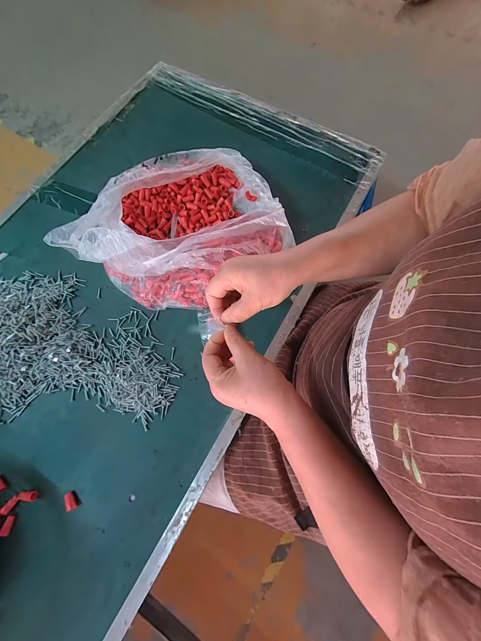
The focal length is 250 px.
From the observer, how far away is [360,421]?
225mm

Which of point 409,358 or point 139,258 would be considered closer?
point 409,358

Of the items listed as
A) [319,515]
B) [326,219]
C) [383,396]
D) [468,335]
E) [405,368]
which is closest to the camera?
[468,335]

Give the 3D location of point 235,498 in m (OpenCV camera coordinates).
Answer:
(-0.008, 0.279, 0.390)

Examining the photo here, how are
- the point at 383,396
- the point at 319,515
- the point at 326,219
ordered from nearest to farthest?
the point at 383,396 → the point at 319,515 → the point at 326,219

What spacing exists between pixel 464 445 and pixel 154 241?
40.9 centimetres

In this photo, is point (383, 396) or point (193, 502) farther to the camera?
point (193, 502)

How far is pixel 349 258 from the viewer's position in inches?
11.20

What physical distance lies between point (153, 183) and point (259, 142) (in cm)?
27.9

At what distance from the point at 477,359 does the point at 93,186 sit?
0.66 meters

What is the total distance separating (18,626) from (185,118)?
89.8 cm

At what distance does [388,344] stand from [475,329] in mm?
62

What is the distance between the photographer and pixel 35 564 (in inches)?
13.05

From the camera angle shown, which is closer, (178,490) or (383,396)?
(383,396)

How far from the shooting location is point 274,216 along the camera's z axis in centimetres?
42.3

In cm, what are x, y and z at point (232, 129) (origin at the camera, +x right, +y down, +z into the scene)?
(-1.7, -43.5, 56.6)

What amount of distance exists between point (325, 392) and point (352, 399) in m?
0.05

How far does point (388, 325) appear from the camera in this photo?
0.695 feet

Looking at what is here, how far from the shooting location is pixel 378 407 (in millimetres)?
209

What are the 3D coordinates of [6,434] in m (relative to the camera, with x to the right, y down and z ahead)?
(-0.358, 0.175, 0.381)

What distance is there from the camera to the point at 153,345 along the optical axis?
16.56 inches

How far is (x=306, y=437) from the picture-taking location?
9.56 inches

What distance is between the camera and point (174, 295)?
0.42m
